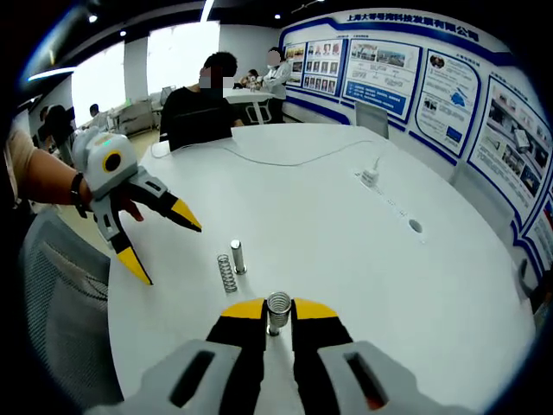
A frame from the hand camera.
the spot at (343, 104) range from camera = 2344 mm.
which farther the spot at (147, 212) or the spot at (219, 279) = The spot at (147, 212).
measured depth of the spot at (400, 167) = 571 mm.
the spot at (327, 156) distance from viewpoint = 529 mm.
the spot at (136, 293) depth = 177 mm.
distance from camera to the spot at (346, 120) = 2430 mm.
